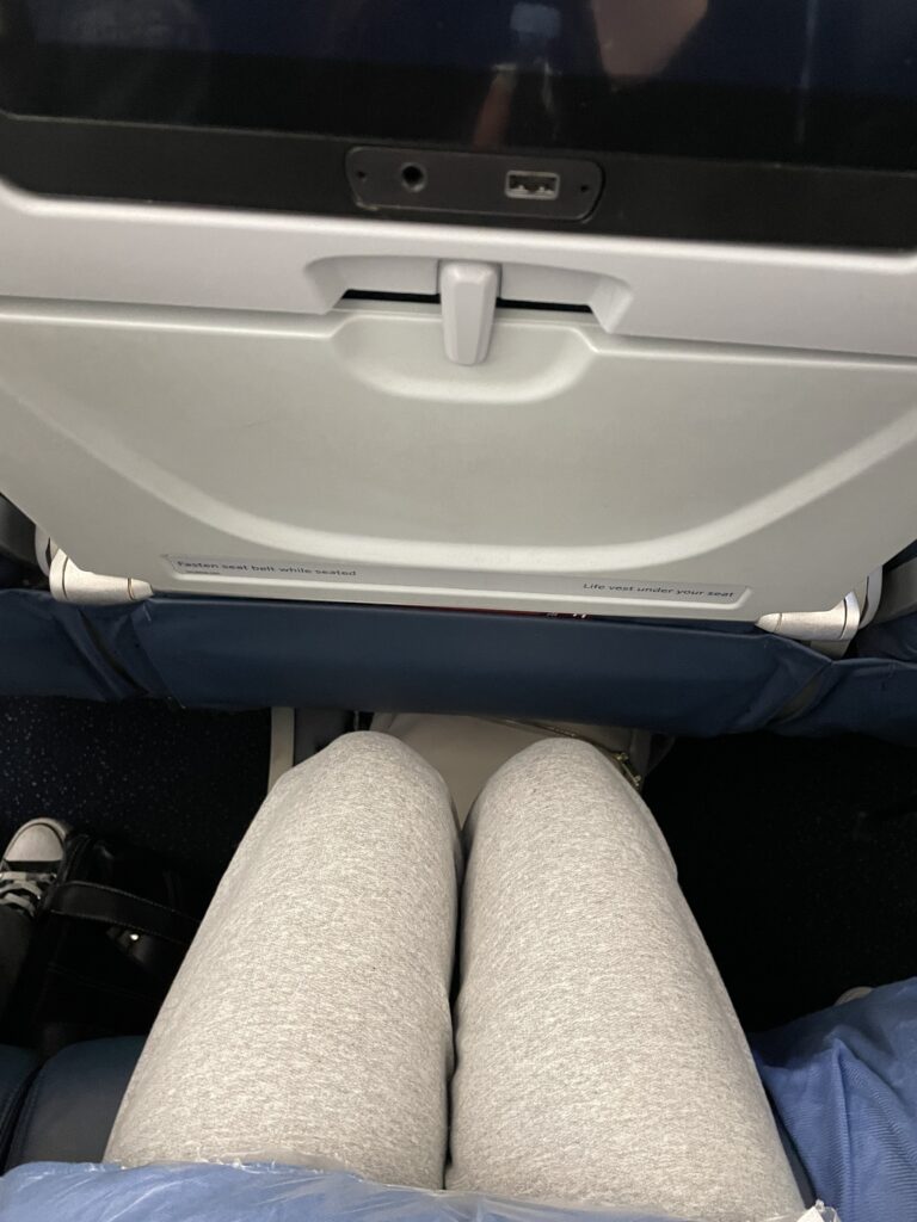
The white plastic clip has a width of 2.9 centimetres.
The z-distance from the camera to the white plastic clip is 70.7 centimetres.
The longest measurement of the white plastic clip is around 5.8 centimetres.
